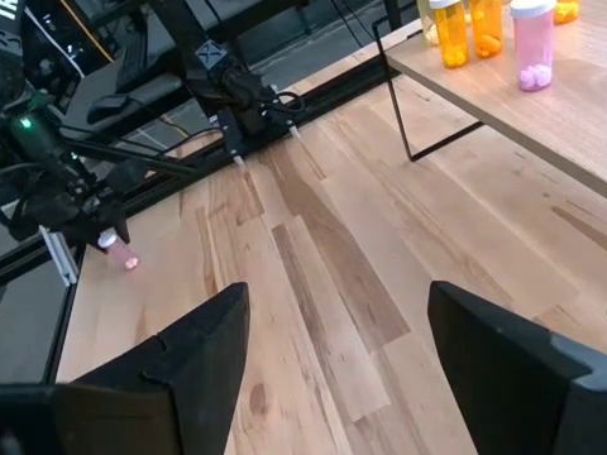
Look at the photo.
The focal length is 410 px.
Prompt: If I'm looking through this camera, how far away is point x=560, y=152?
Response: 242 mm

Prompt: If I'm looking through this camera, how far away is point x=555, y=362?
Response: 64 mm

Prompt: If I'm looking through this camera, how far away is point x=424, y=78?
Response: 371 mm

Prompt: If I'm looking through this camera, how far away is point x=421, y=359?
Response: 342 mm

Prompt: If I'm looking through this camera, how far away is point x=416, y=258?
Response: 417 mm

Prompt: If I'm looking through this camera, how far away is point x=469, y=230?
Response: 415 mm

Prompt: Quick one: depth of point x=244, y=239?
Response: 549 mm

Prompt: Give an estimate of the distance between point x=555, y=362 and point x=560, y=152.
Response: 222 mm

